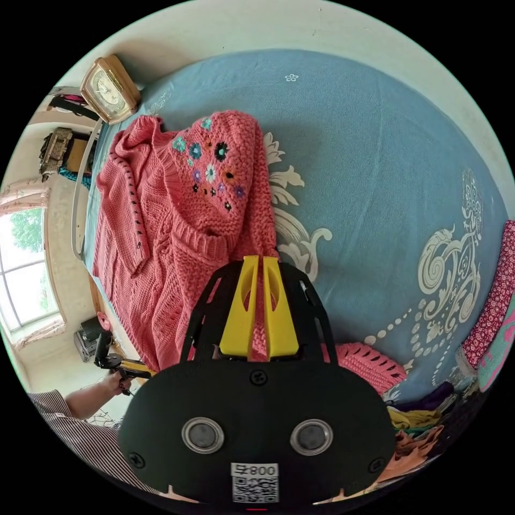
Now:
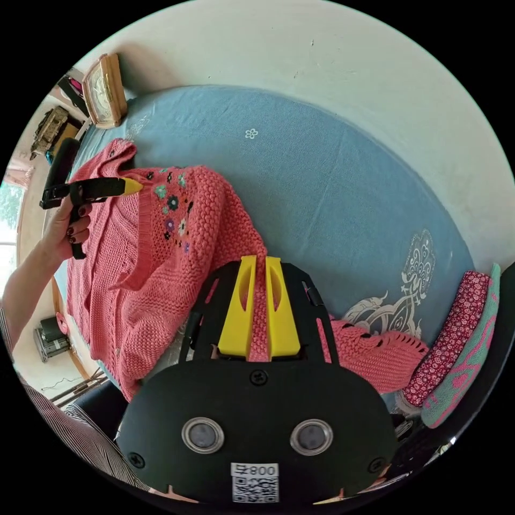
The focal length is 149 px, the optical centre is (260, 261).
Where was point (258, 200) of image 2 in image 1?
[319, 129]
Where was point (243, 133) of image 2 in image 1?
[283, 78]
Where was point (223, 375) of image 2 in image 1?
on the gripper
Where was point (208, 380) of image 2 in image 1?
on the gripper
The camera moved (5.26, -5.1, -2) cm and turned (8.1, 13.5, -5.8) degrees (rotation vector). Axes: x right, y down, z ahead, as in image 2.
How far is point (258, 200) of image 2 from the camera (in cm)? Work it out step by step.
Same point in image 1: (319, 129)
Lens distortion: too large to triangulate
Depth by eye ≈ 18.2 cm
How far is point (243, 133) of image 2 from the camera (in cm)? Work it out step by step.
Same point in image 1: (283, 78)
Lens distortion: too large to triangulate
Depth by eye ≈ 17.8 cm
